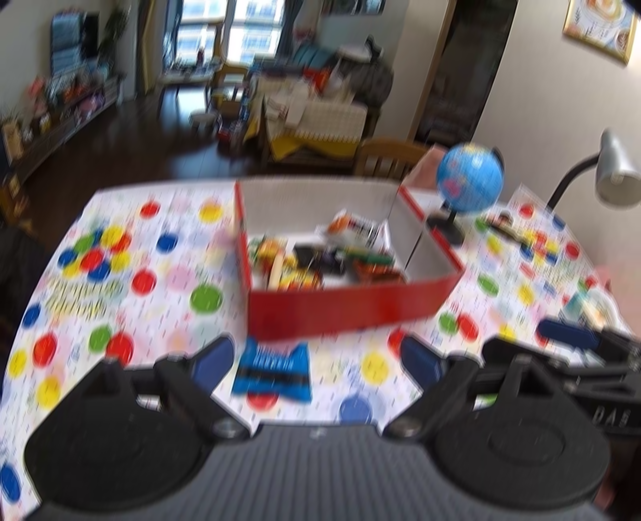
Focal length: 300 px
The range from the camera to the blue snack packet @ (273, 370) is 31 centimeters.
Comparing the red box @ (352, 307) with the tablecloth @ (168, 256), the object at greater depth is the tablecloth.
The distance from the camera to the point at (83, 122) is 224 centimeters.
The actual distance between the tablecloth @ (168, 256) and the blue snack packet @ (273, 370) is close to 26 centimeters.
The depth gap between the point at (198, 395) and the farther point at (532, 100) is 72 centimeters.
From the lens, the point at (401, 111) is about 200 centimeters away.
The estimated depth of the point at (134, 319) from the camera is 34 centimeters.
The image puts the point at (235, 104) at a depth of 271 centimeters.
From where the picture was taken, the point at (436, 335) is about 41 centimeters away.
